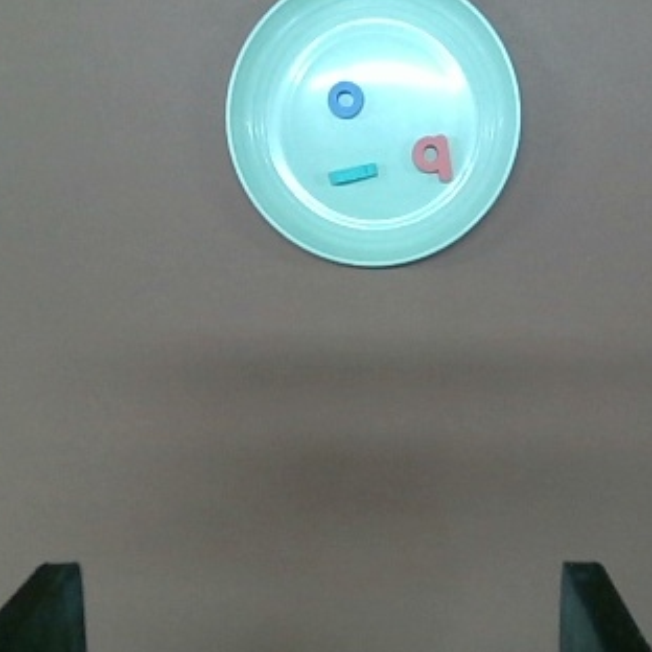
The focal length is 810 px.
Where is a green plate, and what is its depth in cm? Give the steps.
Pixel: (373, 65)
Endpoints: (269, 12), (477, 220)
Span in pixels = √((477 − 269)² + (220 − 12)²) = 294 px
Actual span ≈ 19.7 cm
Depth = focal length × actual span / span in pixels = 810 × 19.7 / 294 = 54.3 cm
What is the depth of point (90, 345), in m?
0.596
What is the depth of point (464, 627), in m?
0.614
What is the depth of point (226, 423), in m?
0.600
